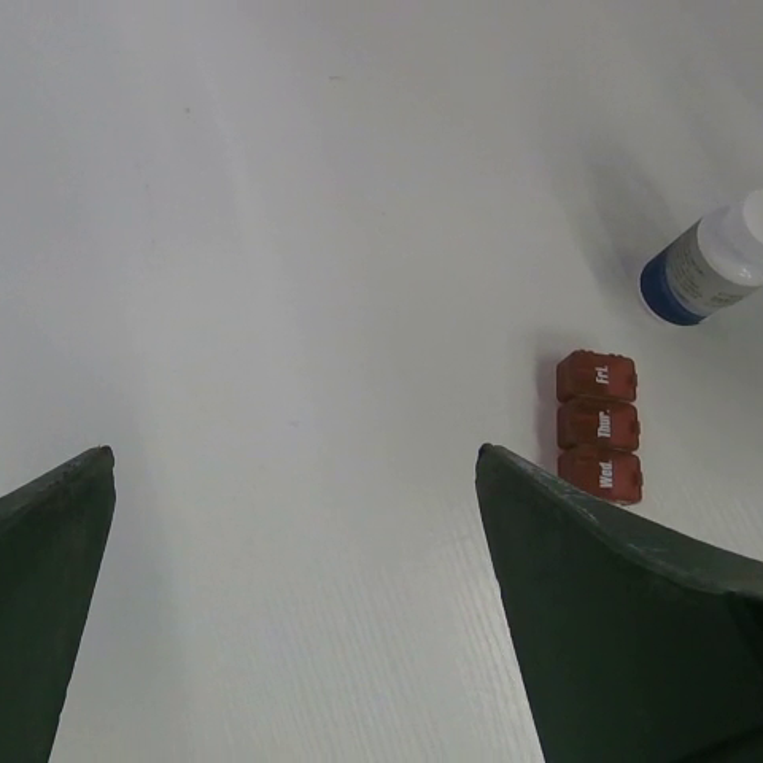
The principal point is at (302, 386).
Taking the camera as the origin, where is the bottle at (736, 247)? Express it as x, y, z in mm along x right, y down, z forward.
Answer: (229, -74, 325)
